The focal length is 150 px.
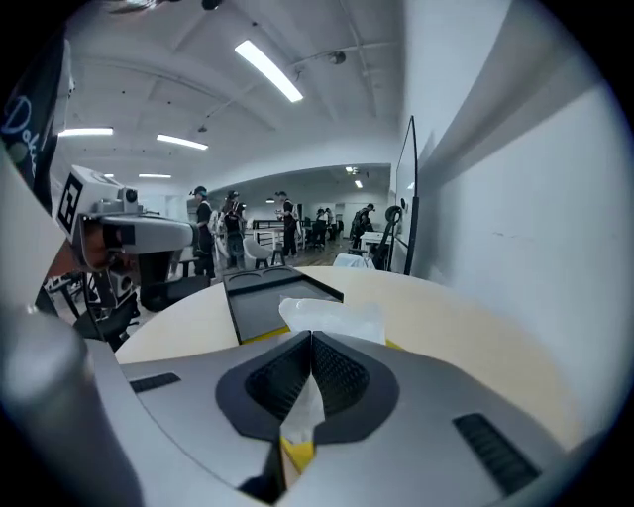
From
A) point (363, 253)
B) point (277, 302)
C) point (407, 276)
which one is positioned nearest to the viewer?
point (277, 302)

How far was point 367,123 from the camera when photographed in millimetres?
2228

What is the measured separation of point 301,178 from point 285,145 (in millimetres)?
1437

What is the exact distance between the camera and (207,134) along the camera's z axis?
2.716 meters

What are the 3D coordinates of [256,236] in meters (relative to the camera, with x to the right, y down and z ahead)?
(-1.582, -0.519, 3.819)

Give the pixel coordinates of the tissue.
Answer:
(332, 320)

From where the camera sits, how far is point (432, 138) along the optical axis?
67.7 cm

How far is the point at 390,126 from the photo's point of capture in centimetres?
209.2

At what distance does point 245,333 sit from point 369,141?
3.319m

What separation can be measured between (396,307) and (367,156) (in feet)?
9.729

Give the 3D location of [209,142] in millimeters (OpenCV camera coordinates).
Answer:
(-3080, -3316, 3170)

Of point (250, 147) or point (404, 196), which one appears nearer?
point (404, 196)

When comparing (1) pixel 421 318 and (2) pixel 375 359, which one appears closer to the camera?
(2) pixel 375 359

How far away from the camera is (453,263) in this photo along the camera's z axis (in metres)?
0.731

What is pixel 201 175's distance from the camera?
13.149 ft

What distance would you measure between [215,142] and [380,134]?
4.411 m

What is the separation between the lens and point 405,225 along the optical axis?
105.1 cm

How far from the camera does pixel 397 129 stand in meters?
2.066
